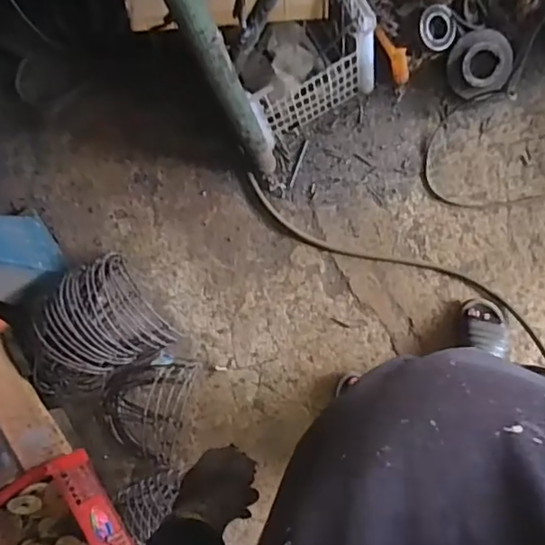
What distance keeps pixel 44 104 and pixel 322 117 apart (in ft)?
2.286

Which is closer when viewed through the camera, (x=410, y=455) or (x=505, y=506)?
(x=505, y=506)

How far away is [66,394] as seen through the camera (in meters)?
1.404

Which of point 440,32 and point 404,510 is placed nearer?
point 404,510

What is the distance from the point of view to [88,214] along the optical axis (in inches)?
57.30

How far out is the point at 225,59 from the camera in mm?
906

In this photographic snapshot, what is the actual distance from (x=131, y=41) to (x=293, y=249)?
0.597 metres

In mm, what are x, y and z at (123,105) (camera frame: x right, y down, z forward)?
(-358, -391, 1432)

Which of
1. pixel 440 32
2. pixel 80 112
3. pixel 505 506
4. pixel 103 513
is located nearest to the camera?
pixel 505 506

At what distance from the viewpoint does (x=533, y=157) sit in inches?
51.21

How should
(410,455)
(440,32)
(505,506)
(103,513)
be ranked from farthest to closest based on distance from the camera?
(440,32) → (103,513) → (410,455) → (505,506)

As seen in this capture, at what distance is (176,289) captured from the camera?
1.394 m

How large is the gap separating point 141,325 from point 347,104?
0.694 m

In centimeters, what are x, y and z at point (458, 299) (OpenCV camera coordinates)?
(41.9, 6.6, 129.2)

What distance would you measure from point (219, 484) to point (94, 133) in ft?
3.579

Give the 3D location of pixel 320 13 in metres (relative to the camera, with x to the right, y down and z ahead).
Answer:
(0.092, -0.495, 1.180)

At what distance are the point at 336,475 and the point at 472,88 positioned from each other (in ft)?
3.854

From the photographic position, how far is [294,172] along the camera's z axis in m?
1.384

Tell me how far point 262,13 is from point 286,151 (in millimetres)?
538

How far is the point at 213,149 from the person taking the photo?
1404 mm

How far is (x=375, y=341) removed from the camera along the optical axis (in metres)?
1.313

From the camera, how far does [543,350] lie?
3.980ft

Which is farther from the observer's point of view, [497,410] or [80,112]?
[80,112]
